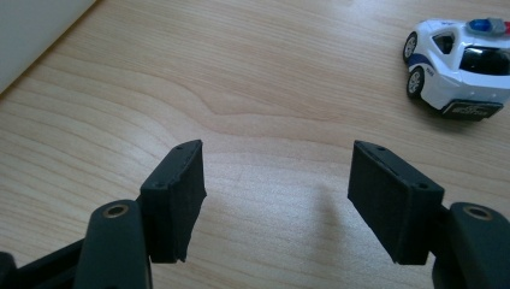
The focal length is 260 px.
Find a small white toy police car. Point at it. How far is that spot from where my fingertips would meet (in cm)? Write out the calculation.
Where the fingertips would meet: pixel (275, 164), depth ≈ 11.2 cm
Small white toy police car: pixel (456, 51), depth ≈ 11.9 cm
Ahead = object depth - fingertip depth = 11.9 - 11.2 = 0.7 cm
Right of the fingertips ≈ 8.4 cm
Down from the fingertips ≈ -5.1 cm
Straight-line distance = √(ahead² + right² + down²) = √(0.7² + 8.4² + (-5.1)²) = 9.9 cm
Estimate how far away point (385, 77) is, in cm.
15.2
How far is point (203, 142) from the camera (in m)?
0.135
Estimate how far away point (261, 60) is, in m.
0.159
